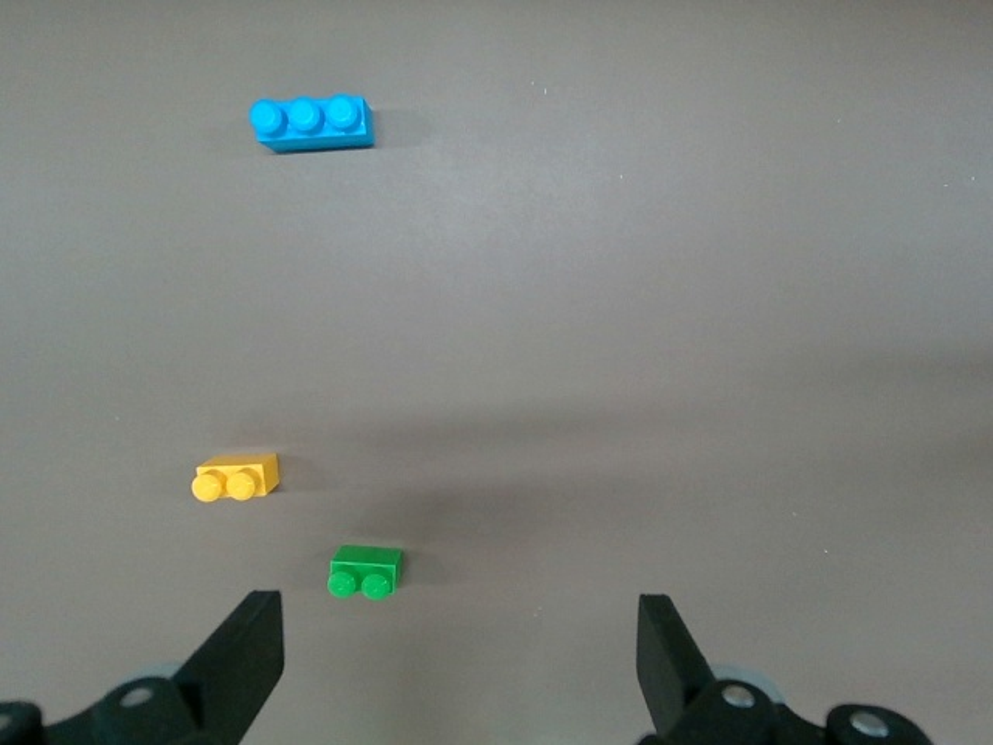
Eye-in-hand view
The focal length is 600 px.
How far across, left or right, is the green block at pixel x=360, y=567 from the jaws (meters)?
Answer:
0.12 meters to the left
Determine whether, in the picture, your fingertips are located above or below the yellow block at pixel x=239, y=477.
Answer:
below
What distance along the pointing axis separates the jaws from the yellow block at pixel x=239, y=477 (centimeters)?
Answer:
38 centimeters
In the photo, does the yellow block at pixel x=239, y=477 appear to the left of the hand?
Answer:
yes
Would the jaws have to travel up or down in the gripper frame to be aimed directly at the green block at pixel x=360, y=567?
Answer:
down
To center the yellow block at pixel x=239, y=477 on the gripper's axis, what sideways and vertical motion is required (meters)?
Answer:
0.23 meters to the left, 0.06 meters down
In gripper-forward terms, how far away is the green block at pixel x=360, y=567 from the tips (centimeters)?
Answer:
40 centimeters
